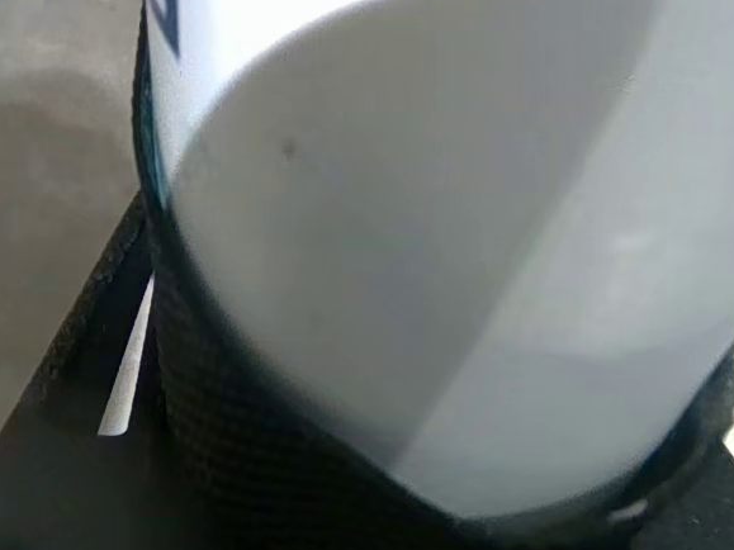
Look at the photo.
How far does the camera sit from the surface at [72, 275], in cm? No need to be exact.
24

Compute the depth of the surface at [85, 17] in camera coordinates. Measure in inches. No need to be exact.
10

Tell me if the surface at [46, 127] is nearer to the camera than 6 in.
No

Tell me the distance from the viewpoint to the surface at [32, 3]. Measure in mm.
263

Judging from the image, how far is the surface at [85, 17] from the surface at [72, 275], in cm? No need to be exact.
9

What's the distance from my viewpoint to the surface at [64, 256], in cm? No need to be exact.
24

